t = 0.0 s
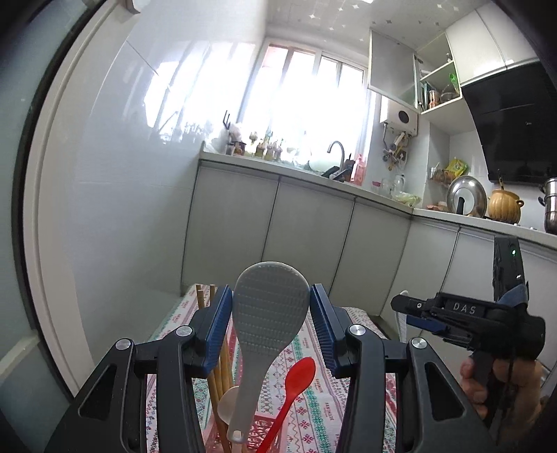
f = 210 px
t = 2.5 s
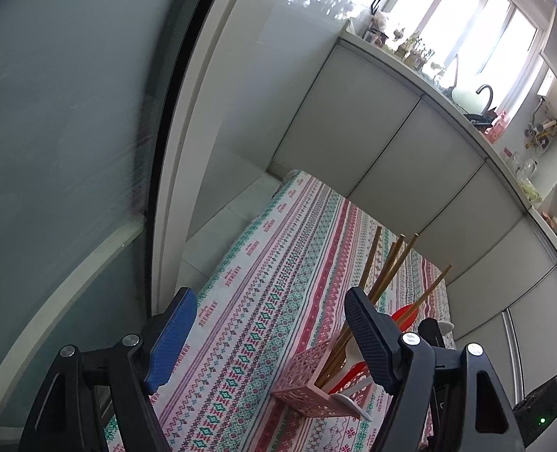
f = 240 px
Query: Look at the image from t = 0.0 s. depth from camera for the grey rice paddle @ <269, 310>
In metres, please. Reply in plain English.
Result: It's roughly 0.12 m from the lens.
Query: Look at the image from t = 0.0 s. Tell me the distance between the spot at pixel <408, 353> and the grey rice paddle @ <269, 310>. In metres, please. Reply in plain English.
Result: About 0.08 m.
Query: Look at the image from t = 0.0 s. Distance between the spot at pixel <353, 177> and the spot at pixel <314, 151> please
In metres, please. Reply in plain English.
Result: Somewhere around 0.39 m.
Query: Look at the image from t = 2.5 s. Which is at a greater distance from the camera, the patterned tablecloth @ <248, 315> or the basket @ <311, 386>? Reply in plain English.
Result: The patterned tablecloth lies farther out.
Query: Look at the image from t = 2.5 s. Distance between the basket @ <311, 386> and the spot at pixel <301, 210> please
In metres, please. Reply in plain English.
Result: Roughly 0.40 m.
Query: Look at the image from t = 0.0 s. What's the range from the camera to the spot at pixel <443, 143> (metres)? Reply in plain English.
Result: Maybe 1.24 m.
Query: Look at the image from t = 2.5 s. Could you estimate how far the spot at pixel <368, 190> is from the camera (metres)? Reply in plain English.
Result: Approximately 1.05 m.
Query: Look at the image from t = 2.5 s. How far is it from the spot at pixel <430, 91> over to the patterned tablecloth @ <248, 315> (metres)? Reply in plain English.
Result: Roughly 0.99 m in a straight line.
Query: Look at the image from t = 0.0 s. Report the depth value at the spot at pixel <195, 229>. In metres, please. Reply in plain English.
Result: Roughly 1.03 m from the viewpoint.
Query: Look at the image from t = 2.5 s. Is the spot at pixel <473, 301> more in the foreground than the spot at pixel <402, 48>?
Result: Yes
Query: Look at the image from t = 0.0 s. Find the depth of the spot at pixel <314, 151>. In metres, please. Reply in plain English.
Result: It's roughly 1.61 m from the lens.
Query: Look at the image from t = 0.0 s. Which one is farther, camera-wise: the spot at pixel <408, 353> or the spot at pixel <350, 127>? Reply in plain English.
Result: Farther: the spot at pixel <350, 127>
